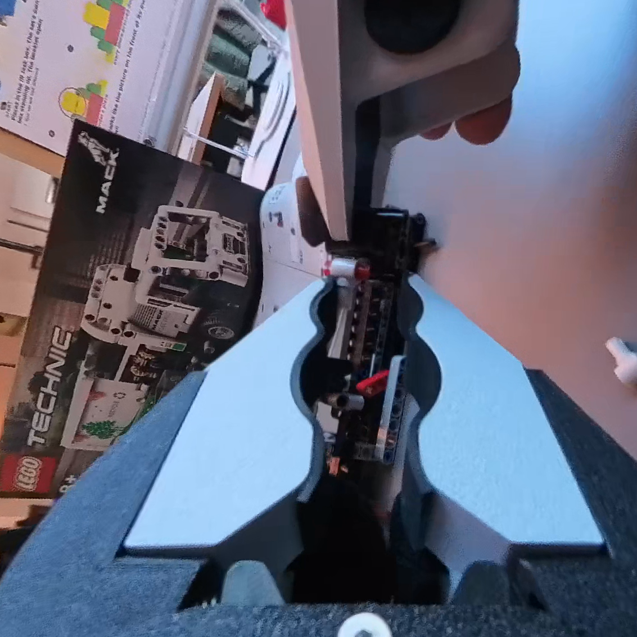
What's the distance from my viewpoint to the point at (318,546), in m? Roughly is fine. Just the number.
0.21
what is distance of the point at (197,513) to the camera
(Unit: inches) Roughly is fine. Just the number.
3
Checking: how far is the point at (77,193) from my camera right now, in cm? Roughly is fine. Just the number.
41
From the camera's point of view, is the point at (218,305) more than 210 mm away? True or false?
True
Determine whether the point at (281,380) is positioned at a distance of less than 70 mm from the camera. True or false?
False
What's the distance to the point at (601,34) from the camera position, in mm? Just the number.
168
